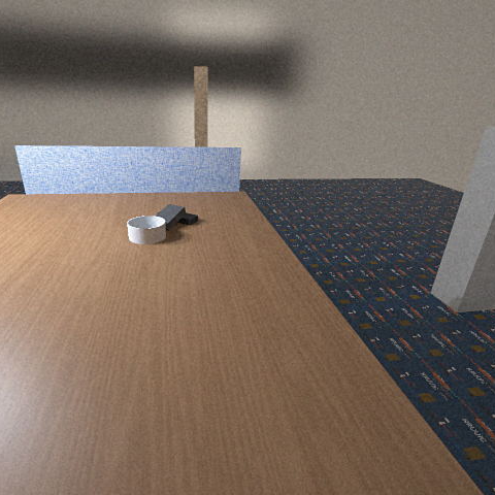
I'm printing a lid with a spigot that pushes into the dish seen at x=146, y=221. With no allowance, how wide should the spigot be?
Around 3.6 inches
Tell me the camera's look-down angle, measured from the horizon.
Around 24 degrees
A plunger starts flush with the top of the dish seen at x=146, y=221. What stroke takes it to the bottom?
Around 1.5 inches
